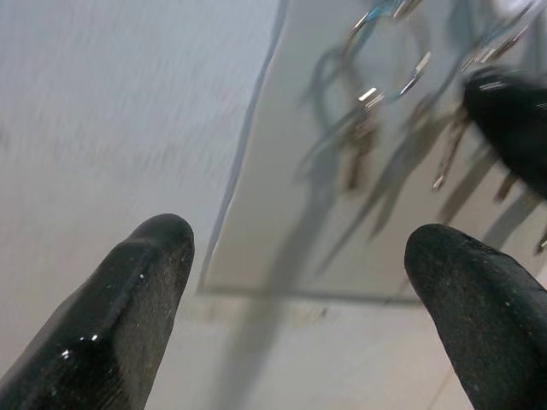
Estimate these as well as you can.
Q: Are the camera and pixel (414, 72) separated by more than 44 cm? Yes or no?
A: no
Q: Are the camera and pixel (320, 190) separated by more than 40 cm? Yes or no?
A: no
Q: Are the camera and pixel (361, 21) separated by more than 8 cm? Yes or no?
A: yes
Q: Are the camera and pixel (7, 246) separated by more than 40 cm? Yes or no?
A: no
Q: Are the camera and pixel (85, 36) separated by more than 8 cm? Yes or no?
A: yes
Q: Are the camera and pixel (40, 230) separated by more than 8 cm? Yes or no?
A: yes
